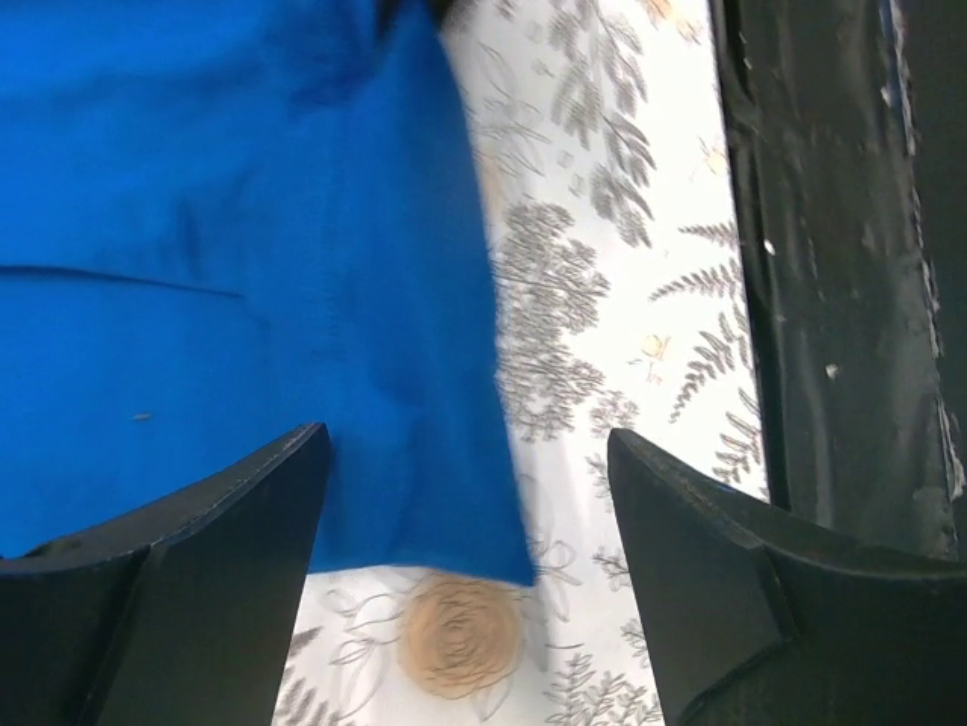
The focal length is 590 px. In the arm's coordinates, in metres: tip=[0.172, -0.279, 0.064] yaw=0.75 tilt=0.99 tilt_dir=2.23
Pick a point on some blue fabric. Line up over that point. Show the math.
Blue fabric: at (244, 245)
Going straight down, the gripper lands at: (451, 438)
Offset right in the picture ≈ -0.066 m
Offset up in the picture ≈ 0.060 m
Picture right, in the arm's axes = (cos(yaw), sin(yaw)) = (cos(0.75), sin(0.75)) = (0.732, 0.682)
Picture up, in the arm's axes = (-sin(yaw), cos(yaw)) = (-0.682, 0.732)
Move = offset right × picture right + offset up × picture up = -0.066 × (0.732, 0.682) + 0.060 × (-0.682, 0.732) = (-0.089, -0.001) m
New position = tip + move = (0.172, -0.279) + (-0.089, -0.001) = (0.083, -0.280) m
Distance to move = √((-0.089)² + (-0.001)²) = 0.089 m
Lined up before moving (within 0.02 m)? 0.089 ≥ 0.02, so no
